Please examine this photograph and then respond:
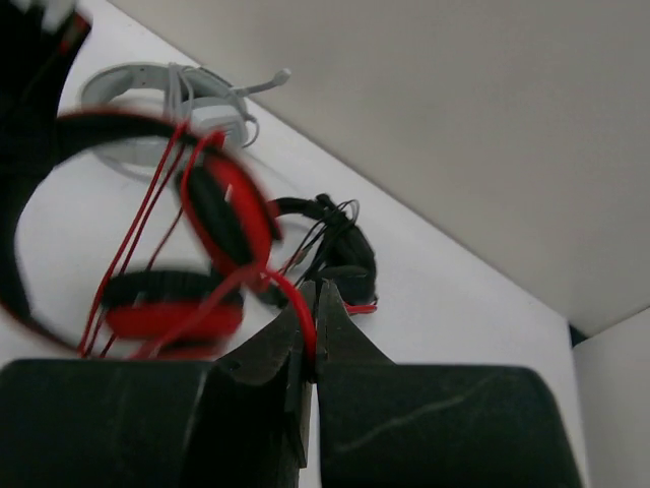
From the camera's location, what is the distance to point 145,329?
0.24 metres

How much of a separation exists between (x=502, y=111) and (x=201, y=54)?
510 millimetres

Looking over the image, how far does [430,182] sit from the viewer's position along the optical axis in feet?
2.26

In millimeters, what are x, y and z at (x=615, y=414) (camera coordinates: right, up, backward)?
(440, -270, -615)

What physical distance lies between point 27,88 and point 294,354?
8.14 inches

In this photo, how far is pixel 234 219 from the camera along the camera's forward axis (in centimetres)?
24.6

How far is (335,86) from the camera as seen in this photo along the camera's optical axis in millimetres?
644

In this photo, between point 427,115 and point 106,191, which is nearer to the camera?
point 106,191

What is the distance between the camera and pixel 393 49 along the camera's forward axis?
1.897 feet

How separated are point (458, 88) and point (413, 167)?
0.484 ft

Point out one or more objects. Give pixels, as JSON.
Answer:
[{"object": "cable", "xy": [289, 295]}]

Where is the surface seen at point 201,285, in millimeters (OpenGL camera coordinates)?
(-84, -28, -254)

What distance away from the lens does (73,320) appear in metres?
0.37

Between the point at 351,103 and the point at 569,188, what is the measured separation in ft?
1.20

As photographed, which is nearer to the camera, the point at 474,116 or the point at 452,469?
the point at 452,469

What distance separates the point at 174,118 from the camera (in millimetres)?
474

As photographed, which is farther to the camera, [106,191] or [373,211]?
[373,211]

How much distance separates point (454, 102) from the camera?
23.31 inches
